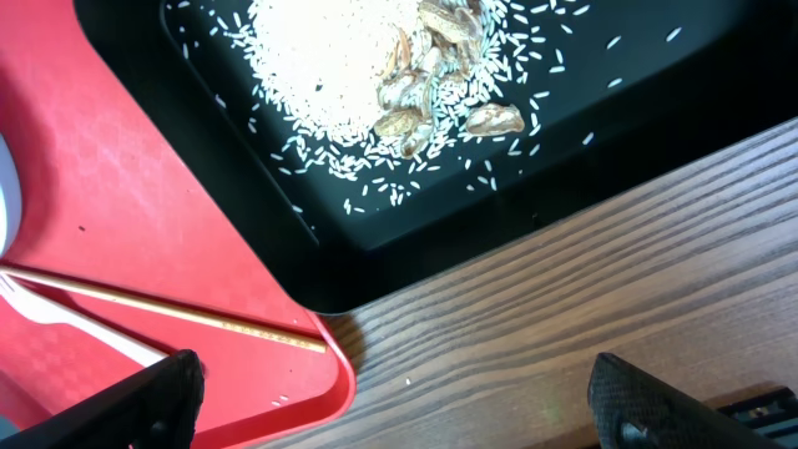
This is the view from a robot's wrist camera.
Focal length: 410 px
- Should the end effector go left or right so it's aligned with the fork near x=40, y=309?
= left
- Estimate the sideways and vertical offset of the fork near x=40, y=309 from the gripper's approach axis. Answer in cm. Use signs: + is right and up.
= -25.4, -10.4
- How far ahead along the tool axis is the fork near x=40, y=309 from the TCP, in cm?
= 16.1
